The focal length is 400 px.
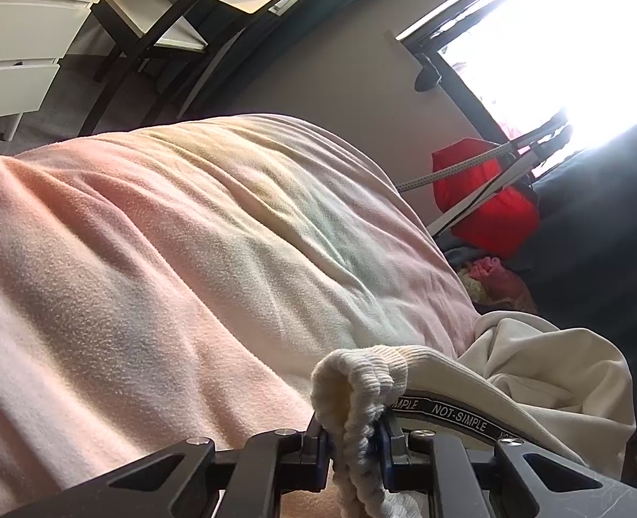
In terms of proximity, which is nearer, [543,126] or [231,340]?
[231,340]

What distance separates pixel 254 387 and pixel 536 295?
1.605 m

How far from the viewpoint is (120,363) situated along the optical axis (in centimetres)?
13.6

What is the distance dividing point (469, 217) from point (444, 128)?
18.95 inches

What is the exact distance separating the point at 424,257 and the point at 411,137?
1195mm

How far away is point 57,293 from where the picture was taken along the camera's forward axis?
0.426 feet

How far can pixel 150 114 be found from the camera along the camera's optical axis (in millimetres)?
1350

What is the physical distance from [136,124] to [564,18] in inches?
72.44

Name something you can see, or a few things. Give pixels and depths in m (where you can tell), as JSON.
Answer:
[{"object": "cream trousers", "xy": [538, 374], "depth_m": 0.391}, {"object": "pastel blanket", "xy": [136, 267], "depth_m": 0.166}, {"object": "black band printed NOT-SIMPLE", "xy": [458, 410]}, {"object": "bright window", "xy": [565, 41]}, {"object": "red bag", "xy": [499, 223], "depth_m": 1.198}]

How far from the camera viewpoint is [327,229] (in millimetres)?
340

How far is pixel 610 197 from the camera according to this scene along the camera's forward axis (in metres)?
1.262

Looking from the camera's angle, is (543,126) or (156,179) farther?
(543,126)

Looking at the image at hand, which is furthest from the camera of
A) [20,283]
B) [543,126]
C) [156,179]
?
[543,126]

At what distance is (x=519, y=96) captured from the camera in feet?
4.847

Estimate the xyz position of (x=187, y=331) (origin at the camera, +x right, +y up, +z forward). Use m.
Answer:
(-0.060, -0.031, 0.172)

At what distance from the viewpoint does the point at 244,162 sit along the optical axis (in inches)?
12.36

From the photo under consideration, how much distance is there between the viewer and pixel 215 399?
0.161 metres

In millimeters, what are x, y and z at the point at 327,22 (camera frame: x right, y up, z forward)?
(15, 1027, 1515)
